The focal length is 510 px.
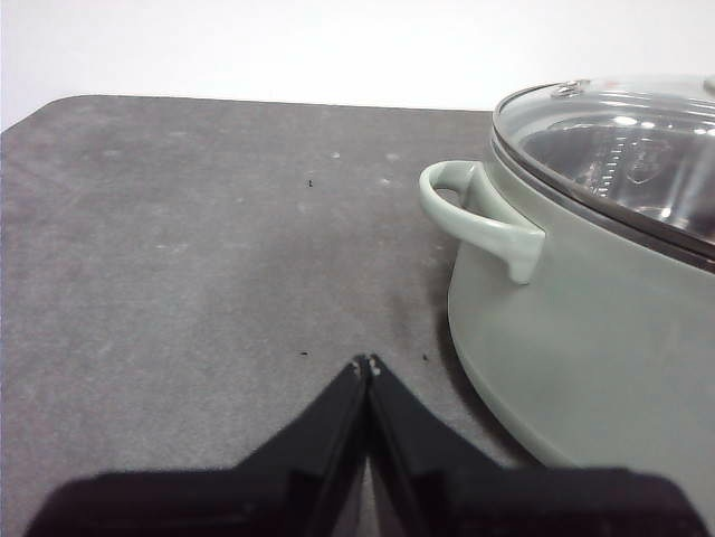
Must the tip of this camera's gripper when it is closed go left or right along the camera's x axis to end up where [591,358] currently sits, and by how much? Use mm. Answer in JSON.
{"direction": "right", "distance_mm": 85}

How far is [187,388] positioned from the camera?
0.28 m

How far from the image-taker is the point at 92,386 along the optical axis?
275mm

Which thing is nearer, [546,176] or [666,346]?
[666,346]

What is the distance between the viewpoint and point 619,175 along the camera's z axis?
330mm

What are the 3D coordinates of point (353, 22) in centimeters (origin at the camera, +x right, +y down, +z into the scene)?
(-1.7, -33.5, 69.2)

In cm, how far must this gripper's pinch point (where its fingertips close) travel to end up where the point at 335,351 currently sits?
17.7

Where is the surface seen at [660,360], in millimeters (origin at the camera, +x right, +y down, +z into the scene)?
(100, 31, 173)

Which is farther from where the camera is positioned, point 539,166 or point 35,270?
point 35,270

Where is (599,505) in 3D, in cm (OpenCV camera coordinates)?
(2.4, 2.4, 5.3)

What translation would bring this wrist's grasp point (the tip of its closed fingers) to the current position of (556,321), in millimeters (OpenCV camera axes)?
(75, -6, 67)

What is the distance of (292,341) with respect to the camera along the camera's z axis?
12.30 inches

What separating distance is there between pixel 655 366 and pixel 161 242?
347mm

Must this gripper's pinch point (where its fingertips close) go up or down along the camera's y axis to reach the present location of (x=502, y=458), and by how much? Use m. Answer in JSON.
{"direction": "down", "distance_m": 0.066}

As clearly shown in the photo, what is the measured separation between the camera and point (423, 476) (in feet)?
0.22

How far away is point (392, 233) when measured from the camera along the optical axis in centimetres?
43.1

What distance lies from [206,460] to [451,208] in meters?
0.16

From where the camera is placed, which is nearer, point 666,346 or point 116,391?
point 666,346

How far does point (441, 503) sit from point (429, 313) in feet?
0.95

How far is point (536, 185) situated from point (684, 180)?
0.20m

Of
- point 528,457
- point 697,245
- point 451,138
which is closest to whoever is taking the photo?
point 697,245

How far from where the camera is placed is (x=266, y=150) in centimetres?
57.5

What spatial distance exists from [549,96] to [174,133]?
45.3 cm

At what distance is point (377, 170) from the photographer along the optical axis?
54.2 cm

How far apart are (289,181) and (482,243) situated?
13.45 inches

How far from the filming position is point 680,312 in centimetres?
16.4

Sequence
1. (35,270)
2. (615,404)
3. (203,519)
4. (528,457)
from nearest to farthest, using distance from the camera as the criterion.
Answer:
(203,519)
(615,404)
(528,457)
(35,270)
